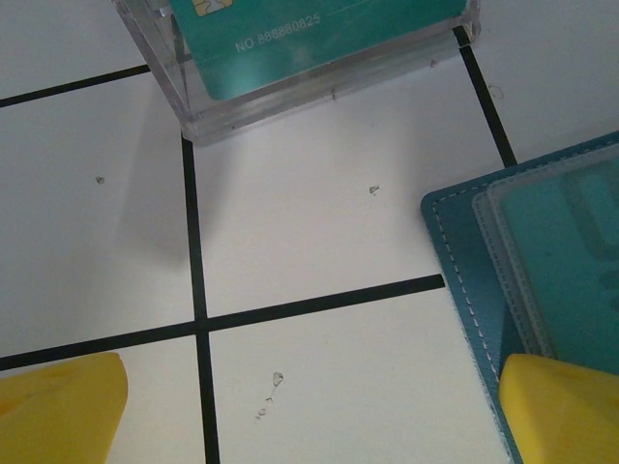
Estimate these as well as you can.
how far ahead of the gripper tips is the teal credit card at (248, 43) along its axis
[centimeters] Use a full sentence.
The approach-axis offset between the TCP and the teal credit card at (248, 43) is 6.0 cm.
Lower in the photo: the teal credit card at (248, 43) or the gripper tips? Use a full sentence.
The gripper tips are lower in the photo.
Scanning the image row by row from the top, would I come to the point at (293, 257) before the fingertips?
Yes.
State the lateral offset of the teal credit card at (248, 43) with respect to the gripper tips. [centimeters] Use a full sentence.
Measured left/right from the fingertips, the teal credit card at (248, 43) sits 2.0 cm to the left.
